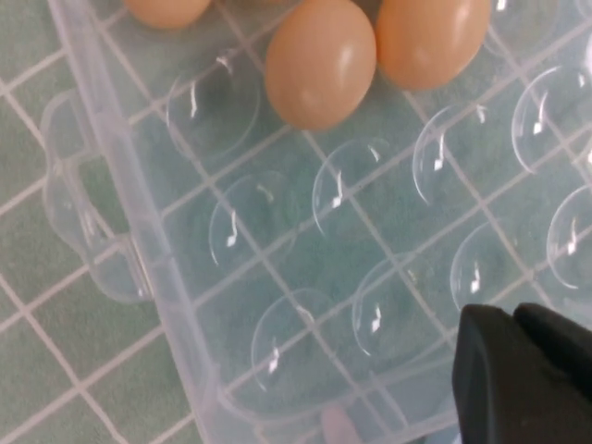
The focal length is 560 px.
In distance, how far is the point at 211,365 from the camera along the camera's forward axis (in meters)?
0.259

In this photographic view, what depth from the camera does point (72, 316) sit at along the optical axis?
0.838 feet

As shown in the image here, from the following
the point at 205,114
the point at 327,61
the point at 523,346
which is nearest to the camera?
the point at 523,346

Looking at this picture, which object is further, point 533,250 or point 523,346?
point 533,250

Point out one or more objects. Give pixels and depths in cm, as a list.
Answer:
- egg [319,60]: 22.3 cm
- box [140,240]: 25.7 cm

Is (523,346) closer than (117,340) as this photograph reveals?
Yes

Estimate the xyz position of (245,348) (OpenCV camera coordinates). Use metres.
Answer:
(-0.024, 0.056, 0.260)

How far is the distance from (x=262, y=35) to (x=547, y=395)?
22.0 centimetres

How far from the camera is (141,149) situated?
0.257 metres

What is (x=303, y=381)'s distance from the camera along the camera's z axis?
0.262 metres

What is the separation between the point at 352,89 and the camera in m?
0.229

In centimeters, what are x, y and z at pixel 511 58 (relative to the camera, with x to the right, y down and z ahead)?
(10.0, -7.9, 26.6)

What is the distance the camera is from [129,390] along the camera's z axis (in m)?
0.257

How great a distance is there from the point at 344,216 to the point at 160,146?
91mm

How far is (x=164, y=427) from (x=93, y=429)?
3.1cm

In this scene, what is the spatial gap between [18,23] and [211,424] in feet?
0.659

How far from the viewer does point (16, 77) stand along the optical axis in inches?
10.00

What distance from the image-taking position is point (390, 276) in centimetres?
26.3
